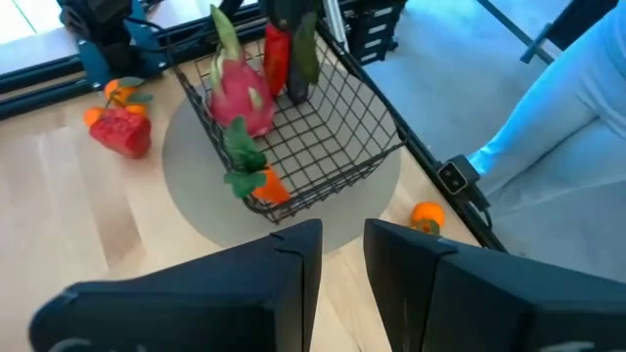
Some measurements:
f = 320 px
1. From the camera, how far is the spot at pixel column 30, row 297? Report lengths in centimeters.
Roughly 39.1 centimeters from the viewpoint.
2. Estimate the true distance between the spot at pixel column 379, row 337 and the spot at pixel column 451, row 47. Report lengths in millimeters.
About 1757 millimeters apart.
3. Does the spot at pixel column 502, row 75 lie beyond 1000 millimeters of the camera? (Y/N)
Y
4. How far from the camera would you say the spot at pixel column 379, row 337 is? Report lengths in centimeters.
Roughly 40.1 centimeters from the viewpoint.
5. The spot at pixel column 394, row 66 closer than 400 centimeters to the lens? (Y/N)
Y
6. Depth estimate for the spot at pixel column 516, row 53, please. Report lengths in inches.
Somewhere near 69.2 inches.
